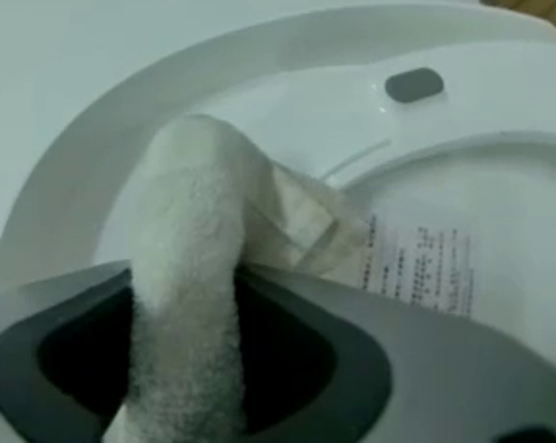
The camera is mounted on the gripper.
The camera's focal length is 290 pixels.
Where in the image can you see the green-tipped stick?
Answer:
I can't spot any green-tipped stick.
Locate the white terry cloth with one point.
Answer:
<190, 269>
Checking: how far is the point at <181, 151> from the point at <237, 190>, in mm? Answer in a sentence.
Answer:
It comes to 24 mm.
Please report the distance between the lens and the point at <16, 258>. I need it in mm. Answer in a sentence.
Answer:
Its depth is about 106 mm.
